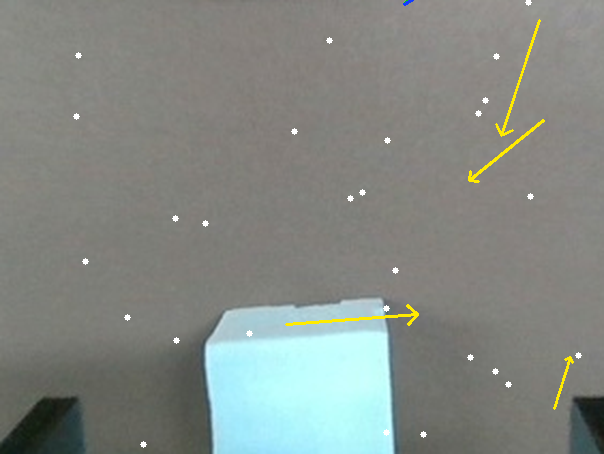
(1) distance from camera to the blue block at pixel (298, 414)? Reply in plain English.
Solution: 11.2 in, roughly.
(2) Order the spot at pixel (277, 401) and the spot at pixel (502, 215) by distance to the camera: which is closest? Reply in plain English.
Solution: Pretty sure it's the spot at pixel (277, 401).
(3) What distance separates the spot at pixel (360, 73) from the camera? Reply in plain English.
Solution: Somewhere near 13.0 in.
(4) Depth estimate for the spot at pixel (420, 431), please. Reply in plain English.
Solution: 13.5 in.
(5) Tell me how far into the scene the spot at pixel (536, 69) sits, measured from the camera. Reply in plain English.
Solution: Looks like 12.9 in.
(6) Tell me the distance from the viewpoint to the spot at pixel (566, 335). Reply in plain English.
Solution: 13.3 in.
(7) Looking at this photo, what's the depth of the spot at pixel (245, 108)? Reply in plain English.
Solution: I'd say 13.2 in.
